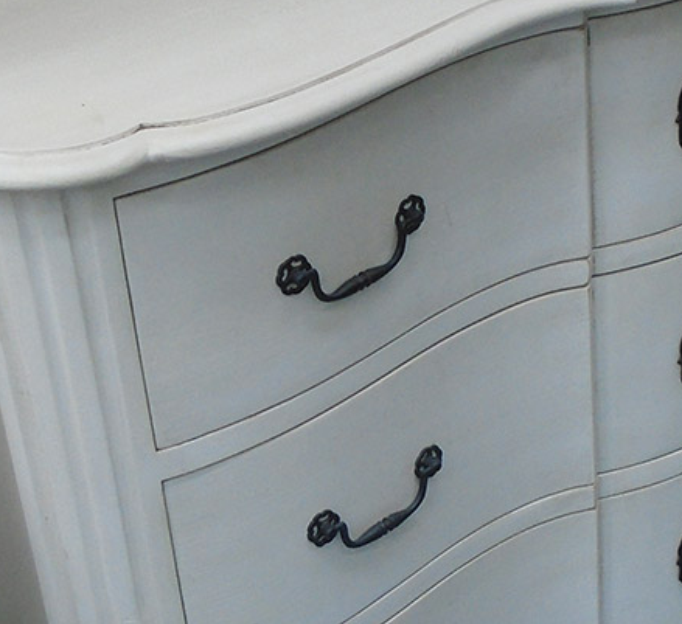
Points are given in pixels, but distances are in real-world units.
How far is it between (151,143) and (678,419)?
24.9 inches

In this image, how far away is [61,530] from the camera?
122cm

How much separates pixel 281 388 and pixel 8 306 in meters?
0.20

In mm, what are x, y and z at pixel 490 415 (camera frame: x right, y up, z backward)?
(123, -85, -1394)

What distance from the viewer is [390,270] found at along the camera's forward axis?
1240 millimetres

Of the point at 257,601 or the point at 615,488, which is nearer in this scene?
the point at 257,601

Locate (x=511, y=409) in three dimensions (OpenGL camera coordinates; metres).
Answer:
(0.14, -0.08, -1.41)

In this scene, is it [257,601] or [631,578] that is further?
[631,578]

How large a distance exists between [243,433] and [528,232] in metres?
0.29

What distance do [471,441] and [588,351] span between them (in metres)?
0.13

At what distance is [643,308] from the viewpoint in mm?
1419

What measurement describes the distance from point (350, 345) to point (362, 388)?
4 cm

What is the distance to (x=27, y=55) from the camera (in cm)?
118

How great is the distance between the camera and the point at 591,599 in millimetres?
1548

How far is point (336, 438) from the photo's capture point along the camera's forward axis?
1275 millimetres

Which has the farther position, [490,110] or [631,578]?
[631,578]

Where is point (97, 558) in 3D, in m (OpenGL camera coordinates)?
(-0.17, -0.18, -1.22)

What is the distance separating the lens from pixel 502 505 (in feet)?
4.74

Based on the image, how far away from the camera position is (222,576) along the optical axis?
1260 millimetres

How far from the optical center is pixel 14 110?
3.62ft

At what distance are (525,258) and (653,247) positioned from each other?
0.12 m
